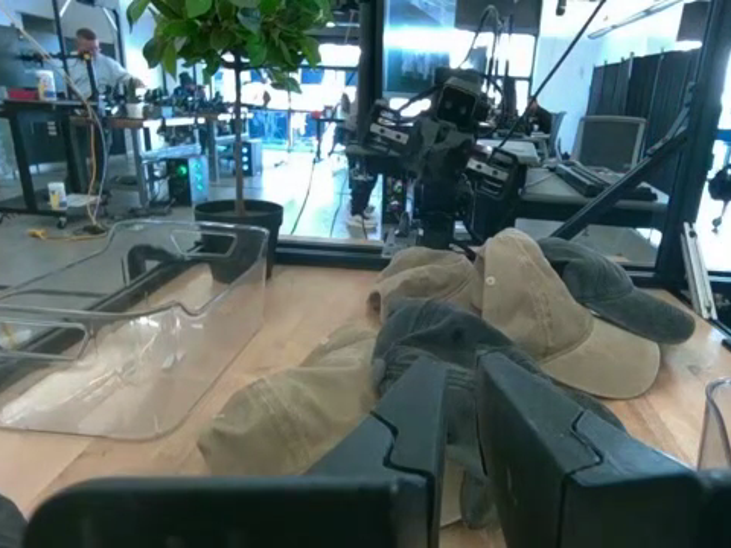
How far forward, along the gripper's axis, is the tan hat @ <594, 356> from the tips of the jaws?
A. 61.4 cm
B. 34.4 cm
B.
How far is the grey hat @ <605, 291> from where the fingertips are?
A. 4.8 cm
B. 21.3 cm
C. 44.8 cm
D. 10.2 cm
C.
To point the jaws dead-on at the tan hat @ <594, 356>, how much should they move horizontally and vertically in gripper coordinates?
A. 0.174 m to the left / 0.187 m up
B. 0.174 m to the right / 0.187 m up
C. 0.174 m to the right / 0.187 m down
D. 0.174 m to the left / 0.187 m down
C.
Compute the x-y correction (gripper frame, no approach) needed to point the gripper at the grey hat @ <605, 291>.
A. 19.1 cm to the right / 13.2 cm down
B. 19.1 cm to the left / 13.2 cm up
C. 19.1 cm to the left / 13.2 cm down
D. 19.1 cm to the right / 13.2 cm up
A.
